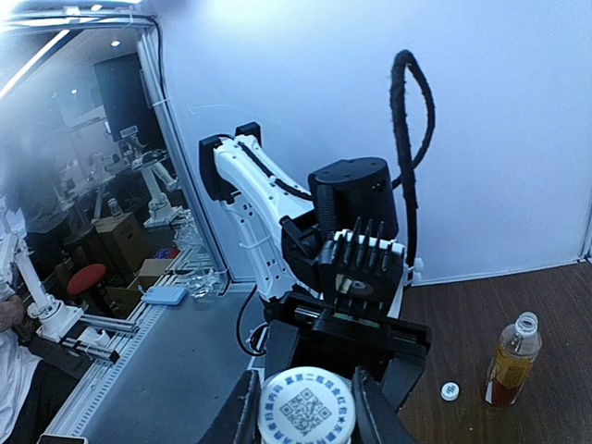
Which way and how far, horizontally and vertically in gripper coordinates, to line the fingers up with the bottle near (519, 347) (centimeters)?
right by 28.6 cm, down by 19.5 cm
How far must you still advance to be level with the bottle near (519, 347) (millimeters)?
roughly 165 mm
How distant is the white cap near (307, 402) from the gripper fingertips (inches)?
roughly 0.5 in
